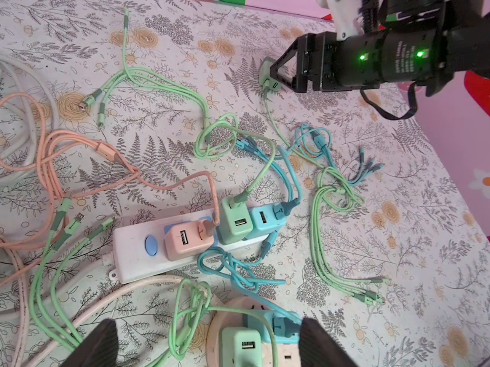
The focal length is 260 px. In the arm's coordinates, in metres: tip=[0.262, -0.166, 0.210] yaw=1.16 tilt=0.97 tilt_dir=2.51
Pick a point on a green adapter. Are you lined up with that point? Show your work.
Green adapter: pixel (234, 227)
Where the gripper would land if lowered straight down: (147, 328)
Error right in the picture ≈ 0.069 m
Error up in the picture ≈ 0.084 m
Picture right, in the arm's axes = (cos(yaw), sin(yaw)) = (cos(1.16), sin(1.16)) = (0.399, 0.917)
Picture up, in the arm's axes = (-sin(yaw), cos(yaw)) = (-0.917, 0.399)
Move = error right × picture right + error up × picture up = 0.069 × (0.399, 0.917) + 0.084 × (-0.917, 0.399) = (-0.049, 0.097) m
Target = tip + move = (0.262, -0.166) + (-0.049, 0.097) = (0.213, -0.069) m
Distance to move = √((-0.049)² + 0.097²) = 0.109 m
Lined up (within 0.02 m)? 0.109 ≥ 0.02, so no
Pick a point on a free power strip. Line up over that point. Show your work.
Free power strip: pixel (135, 264)
Where the gripper would land if lowered straight down: (147, 328)
Error right in the picture ≈ -0.020 m
Error up in the picture ≈ 0.054 m
Picture right, in the arm's axes = (cos(yaw), sin(yaw)) = (cos(1.16), sin(1.16)) = (0.399, 0.917)
Picture up, in the arm's axes = (-sin(yaw), cos(yaw)) = (-0.917, 0.399)
Move = error right × picture right + error up × picture up = -0.020 × (0.399, 0.917) + 0.054 × (-0.917, 0.399) = (-0.057, 0.003) m
Target = tip + move = (0.262, -0.166) + (-0.057, 0.003) = (0.205, -0.163) m
Distance to move = √((-0.057)² + 0.003²) = 0.057 m
Lined up to begin with (within 0.02 m)? 0.057 ≥ 0.02, so no
